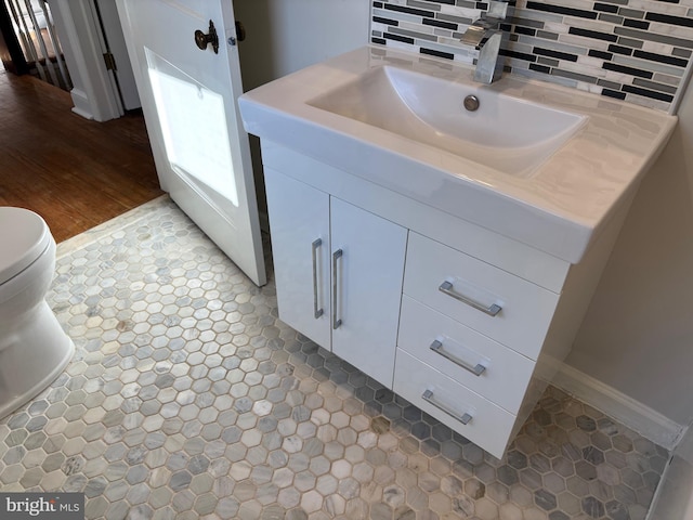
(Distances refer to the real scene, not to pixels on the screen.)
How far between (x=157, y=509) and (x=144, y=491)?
6 cm

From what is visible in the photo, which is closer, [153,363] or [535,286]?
[535,286]

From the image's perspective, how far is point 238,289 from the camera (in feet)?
6.04

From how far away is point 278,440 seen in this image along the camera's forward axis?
1394 millimetres

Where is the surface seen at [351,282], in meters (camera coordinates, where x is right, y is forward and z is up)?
(0.01, 1.24, -0.05)

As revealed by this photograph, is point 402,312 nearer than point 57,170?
Yes

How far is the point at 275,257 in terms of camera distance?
1413 millimetres

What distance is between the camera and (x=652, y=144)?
3.11 ft

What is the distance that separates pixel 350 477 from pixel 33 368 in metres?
0.92

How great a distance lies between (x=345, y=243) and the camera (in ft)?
3.85

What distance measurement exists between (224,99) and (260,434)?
3.02 ft

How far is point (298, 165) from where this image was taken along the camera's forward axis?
1.14 m

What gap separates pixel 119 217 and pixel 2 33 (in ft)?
6.70

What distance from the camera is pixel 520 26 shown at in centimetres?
114

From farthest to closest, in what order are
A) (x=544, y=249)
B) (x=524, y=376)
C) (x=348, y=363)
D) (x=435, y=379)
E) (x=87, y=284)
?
(x=87, y=284)
(x=348, y=363)
(x=435, y=379)
(x=524, y=376)
(x=544, y=249)

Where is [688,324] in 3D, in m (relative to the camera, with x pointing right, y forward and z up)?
(0.78, 1.22, -0.15)

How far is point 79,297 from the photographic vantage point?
181 cm

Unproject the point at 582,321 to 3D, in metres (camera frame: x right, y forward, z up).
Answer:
(0.61, 1.38, -0.16)

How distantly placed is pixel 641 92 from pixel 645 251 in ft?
1.17

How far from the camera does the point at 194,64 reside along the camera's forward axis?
5.09 feet

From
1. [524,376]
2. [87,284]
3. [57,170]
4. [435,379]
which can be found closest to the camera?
[524,376]

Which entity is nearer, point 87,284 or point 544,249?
point 544,249

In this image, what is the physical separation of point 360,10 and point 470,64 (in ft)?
1.09
